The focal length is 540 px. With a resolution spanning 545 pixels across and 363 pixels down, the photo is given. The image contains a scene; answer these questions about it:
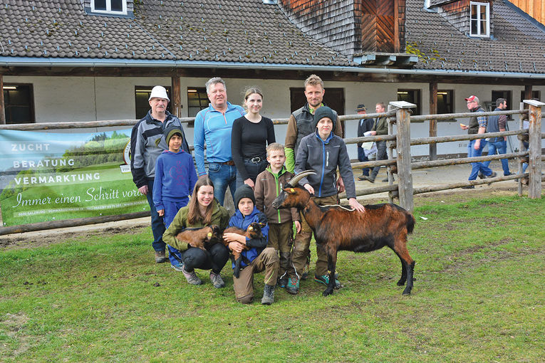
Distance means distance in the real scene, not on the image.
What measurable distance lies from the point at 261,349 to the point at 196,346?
46 cm

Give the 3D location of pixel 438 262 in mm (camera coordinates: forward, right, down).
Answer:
(5844, 1805, 879)

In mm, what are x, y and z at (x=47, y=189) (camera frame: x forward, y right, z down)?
(6301, -2639, 96)

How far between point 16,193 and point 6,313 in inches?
80.2

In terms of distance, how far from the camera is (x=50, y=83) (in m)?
12.7

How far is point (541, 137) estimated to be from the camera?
9922 mm

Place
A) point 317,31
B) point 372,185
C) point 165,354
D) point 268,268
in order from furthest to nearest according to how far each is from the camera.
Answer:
point 317,31, point 372,185, point 268,268, point 165,354

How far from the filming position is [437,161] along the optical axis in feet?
29.9

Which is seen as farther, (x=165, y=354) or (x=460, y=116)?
(x=460, y=116)

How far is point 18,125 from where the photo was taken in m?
6.18

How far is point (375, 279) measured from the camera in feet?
17.4

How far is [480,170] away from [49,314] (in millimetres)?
8699

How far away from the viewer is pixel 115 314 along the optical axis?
443cm

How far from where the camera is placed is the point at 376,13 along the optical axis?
15609mm

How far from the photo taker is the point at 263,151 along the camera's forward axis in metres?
5.38

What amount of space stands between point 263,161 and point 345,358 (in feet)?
7.80

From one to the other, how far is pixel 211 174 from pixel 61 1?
10163mm

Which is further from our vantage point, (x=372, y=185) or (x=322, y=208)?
(x=372, y=185)

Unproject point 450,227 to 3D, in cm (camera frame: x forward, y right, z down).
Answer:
(754, 250, 64)

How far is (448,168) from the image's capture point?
1558 cm

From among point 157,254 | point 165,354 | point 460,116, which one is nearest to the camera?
point 165,354

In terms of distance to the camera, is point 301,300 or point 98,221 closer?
point 301,300

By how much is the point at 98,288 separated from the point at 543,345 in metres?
3.80
